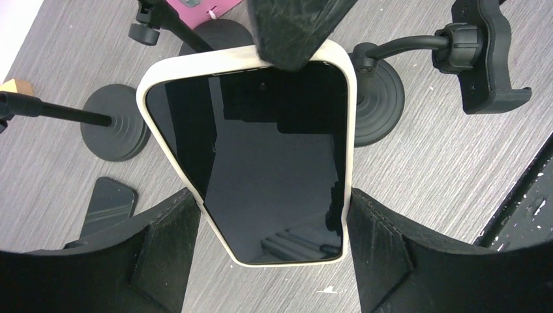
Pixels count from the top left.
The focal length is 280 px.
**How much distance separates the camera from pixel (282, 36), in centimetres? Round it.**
7 centimetres

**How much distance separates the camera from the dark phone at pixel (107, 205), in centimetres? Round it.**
40 centimetres

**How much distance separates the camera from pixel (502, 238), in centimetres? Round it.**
31 centimetres

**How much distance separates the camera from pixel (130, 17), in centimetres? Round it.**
42 centimetres

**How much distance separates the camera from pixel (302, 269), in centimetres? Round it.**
35 centimetres

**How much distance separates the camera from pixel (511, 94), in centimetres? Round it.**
15 centimetres

